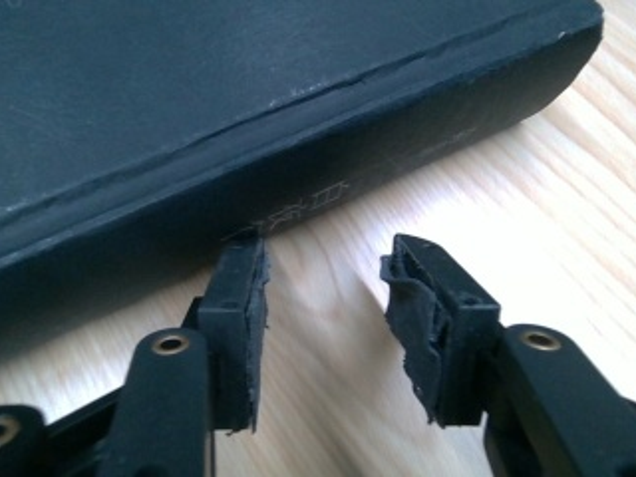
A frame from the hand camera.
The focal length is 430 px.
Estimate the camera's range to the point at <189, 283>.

9.7 centimetres

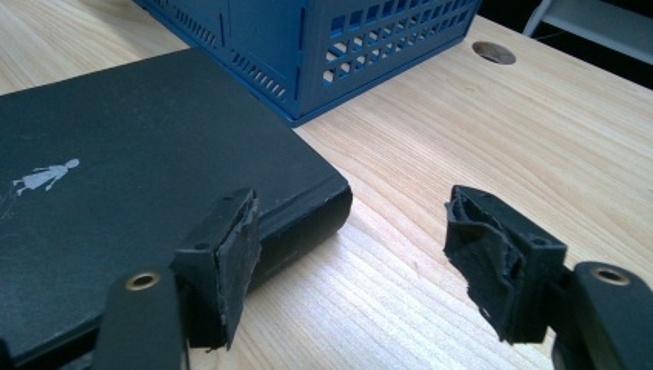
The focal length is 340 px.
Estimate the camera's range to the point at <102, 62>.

25.7 centimetres

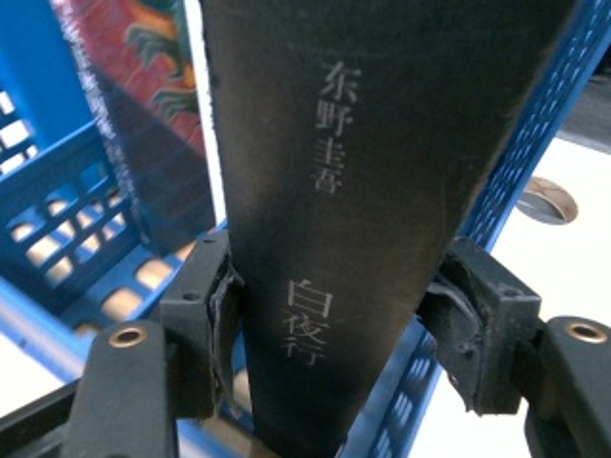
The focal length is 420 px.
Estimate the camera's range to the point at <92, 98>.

16.2 centimetres

